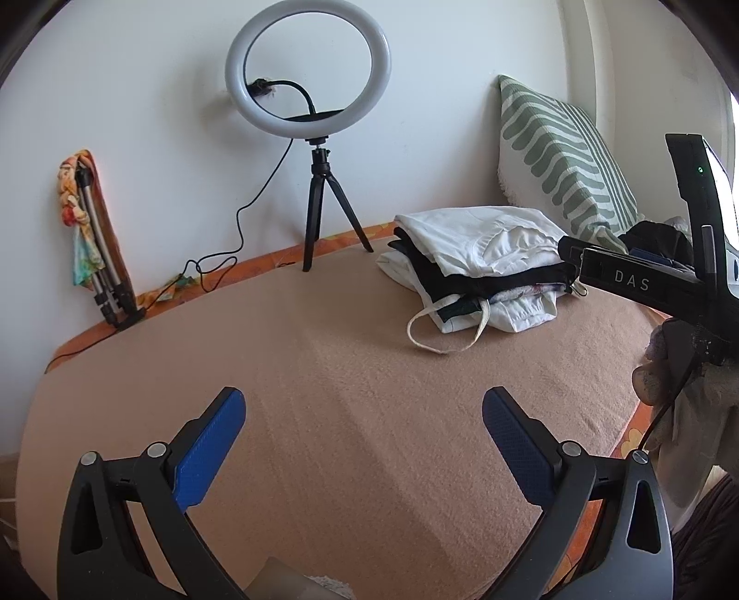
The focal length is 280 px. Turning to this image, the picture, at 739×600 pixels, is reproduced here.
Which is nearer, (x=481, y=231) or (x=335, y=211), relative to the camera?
(x=481, y=231)

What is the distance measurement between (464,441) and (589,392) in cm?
16.0

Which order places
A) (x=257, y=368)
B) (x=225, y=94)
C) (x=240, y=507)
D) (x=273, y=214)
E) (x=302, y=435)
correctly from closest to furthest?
(x=240, y=507)
(x=302, y=435)
(x=257, y=368)
(x=225, y=94)
(x=273, y=214)

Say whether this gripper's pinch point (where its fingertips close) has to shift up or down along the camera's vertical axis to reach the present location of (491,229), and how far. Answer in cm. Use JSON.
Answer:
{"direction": "up", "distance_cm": 13.9}

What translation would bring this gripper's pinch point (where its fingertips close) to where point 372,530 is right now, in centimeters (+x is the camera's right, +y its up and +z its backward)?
(0.6, -12.9, -3.1)

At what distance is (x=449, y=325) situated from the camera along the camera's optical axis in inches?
12.48

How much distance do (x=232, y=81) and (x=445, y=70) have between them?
0.49 meters

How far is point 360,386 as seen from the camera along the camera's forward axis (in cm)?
27.7

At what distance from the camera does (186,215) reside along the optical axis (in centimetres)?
43.6

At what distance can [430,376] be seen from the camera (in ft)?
0.91

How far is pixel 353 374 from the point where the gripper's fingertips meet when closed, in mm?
163

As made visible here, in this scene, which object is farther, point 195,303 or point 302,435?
point 195,303

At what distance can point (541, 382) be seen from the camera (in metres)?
0.25

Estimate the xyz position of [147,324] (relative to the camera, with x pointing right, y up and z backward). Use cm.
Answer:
(-37.6, -3.1, -38.8)

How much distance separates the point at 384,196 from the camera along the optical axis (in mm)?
612

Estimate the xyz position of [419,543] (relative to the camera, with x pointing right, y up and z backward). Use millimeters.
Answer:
(40, -170, -150)

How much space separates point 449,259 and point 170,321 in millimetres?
426

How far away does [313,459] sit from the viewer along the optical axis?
0.21 meters

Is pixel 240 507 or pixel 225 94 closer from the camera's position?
pixel 240 507

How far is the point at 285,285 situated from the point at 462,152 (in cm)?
56.2

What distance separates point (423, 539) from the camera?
0.496 ft

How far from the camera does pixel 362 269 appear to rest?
0.47m

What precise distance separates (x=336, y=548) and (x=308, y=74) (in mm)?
658

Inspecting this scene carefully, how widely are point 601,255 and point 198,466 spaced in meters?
0.20

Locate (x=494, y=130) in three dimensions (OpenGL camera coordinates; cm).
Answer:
(36.8, 50.0, -63.2)

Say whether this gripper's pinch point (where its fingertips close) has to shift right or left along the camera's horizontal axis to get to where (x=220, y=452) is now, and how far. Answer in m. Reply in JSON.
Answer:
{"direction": "left", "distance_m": 0.050}

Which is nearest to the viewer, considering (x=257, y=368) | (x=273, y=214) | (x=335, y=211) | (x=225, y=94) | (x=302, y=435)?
(x=302, y=435)
